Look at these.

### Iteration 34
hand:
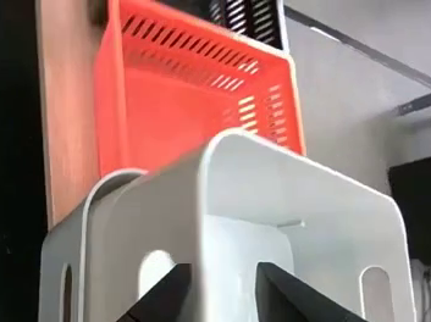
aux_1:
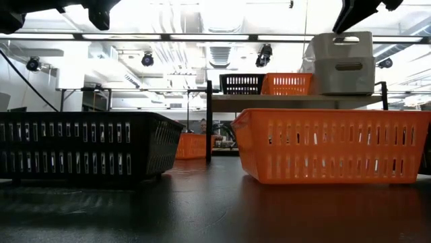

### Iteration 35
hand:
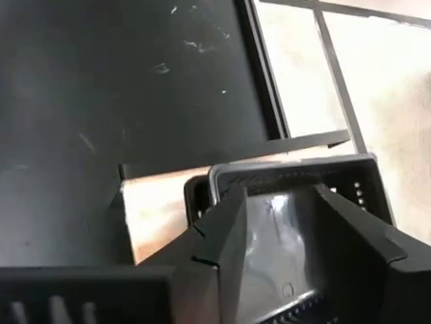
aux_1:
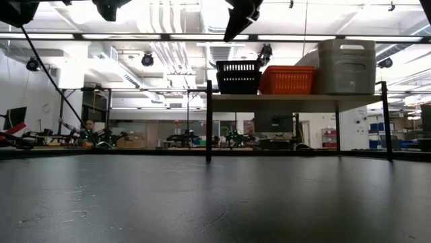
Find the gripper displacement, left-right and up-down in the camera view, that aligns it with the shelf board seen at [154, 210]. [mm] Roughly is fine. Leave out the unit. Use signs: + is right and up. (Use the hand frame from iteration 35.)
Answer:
(-85, -61)
